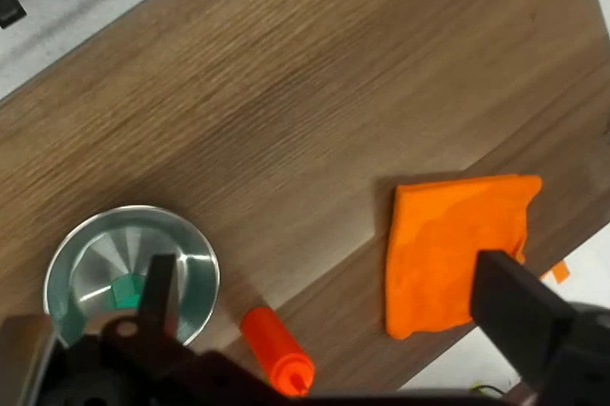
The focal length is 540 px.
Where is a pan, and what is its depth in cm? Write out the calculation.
Location: (97, 247)
Endpoints: (45, 275), (220, 274)
Span in pixels = √((220 − 45)² + (275 − 274)²) = 175 px
True span ≈ 13.2 cm
Depth = focal length × true span ÷ span in pixels = 540 × 13.2 ÷ 175 = 40.7 cm
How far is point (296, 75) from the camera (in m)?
0.430
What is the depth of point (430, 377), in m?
1.473
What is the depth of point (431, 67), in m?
0.462
